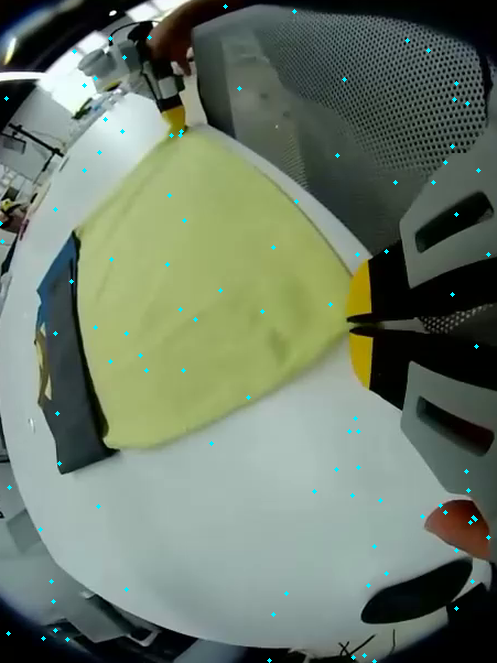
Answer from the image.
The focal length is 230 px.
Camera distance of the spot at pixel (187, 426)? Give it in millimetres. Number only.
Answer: 152
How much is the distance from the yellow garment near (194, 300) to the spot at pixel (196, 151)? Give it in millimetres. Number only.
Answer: 196
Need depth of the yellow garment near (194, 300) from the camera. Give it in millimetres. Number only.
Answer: 169
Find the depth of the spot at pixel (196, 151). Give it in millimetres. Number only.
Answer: 212
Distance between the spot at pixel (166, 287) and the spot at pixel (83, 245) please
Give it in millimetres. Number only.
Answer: 223
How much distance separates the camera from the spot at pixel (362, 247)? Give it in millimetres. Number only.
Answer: 133
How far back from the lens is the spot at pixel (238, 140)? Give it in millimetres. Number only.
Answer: 200
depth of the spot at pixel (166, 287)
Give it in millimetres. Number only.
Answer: 182
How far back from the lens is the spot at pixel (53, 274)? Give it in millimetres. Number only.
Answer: 289
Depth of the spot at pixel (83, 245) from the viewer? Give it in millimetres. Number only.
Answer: 270
